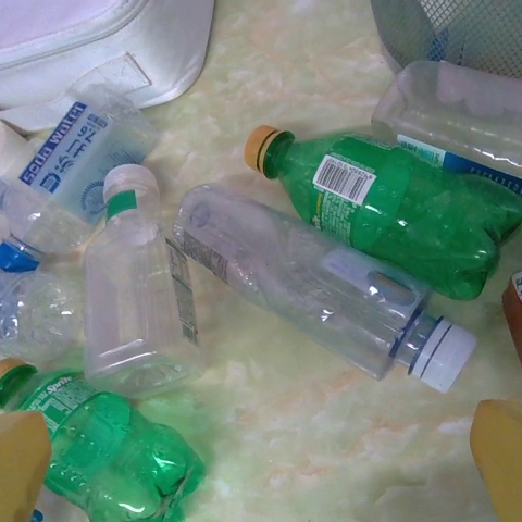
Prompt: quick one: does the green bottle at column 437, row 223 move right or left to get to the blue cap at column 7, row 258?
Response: left

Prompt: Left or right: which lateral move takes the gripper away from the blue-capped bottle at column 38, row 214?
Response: right

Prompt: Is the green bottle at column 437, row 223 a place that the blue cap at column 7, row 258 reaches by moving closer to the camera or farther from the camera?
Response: closer

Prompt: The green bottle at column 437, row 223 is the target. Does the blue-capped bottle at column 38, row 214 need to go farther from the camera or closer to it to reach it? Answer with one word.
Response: closer

